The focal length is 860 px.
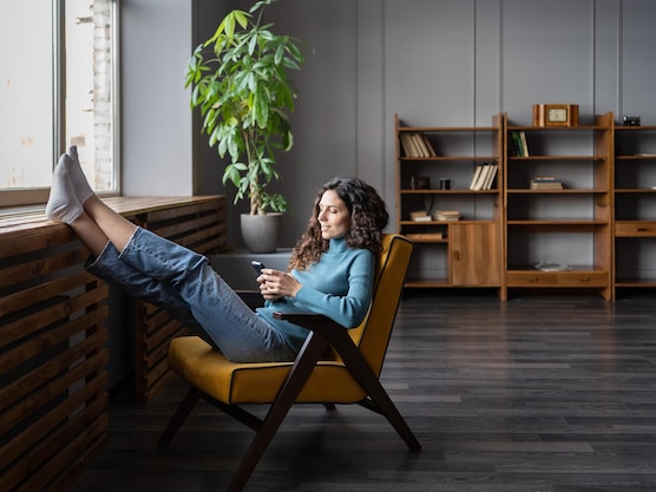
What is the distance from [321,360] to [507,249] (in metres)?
4.93

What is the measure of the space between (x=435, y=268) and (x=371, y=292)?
4888 millimetres

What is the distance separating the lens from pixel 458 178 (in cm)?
784

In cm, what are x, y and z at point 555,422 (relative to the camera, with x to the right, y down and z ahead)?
(95, 74, 362)

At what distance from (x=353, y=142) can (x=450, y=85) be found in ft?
3.32

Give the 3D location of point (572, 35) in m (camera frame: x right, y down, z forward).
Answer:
(2.21, -1.89, 7.76)

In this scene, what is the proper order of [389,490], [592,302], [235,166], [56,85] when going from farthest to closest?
1. [592,302]
2. [235,166]
3. [56,85]
4. [389,490]

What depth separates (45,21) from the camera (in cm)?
426

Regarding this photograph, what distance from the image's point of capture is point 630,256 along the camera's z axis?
780cm

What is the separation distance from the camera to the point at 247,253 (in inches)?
230

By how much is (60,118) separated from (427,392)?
232 cm

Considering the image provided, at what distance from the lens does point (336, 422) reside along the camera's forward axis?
3624 mm

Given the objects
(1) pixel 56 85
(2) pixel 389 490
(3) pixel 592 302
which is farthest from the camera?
(3) pixel 592 302

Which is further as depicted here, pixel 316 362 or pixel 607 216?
pixel 607 216

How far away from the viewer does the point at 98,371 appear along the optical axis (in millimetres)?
3205

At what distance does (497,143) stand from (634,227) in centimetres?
137

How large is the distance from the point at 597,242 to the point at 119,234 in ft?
19.2

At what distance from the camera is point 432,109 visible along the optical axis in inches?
307

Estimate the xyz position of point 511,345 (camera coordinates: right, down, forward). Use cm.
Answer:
(114, 62, 534)

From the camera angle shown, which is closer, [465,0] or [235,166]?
[235,166]

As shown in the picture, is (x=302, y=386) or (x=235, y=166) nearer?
(x=302, y=386)

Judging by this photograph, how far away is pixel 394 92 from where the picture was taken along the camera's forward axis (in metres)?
7.82

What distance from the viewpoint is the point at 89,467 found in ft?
10.0
